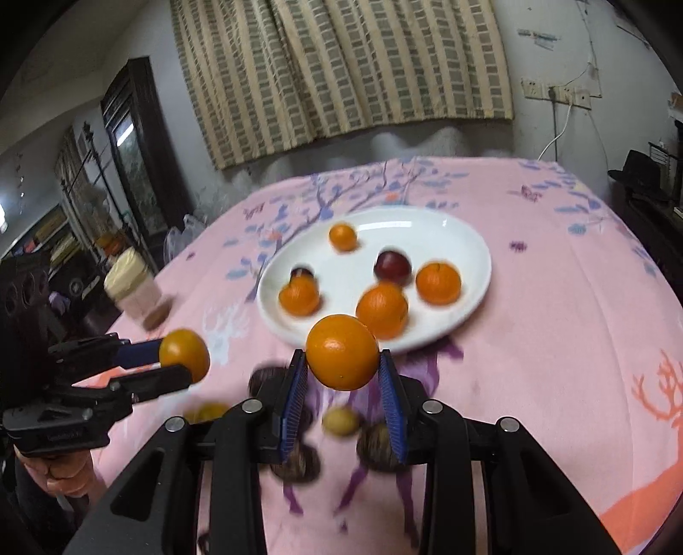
How far does the camera sit from point (387, 120)? Tell me briefly. -> Its depth is about 34.0 inches.
How far does the camera sit from point (478, 121)? Tell me briefly. -> Its depth is about 30.5 inches.
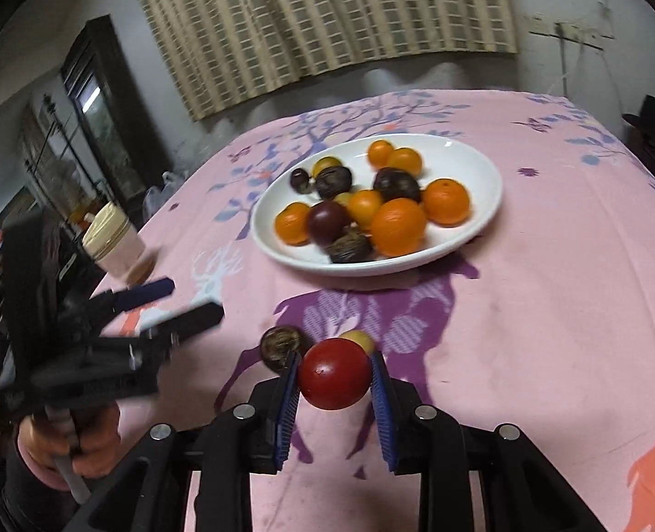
How far does the camera sit from point (291, 142)? Tell me briefly. -> Its depth is about 20.9 inches.
How far does the camera sit from point (102, 379)? Tell me briefly. -> Its depth is about 3.6 inches.
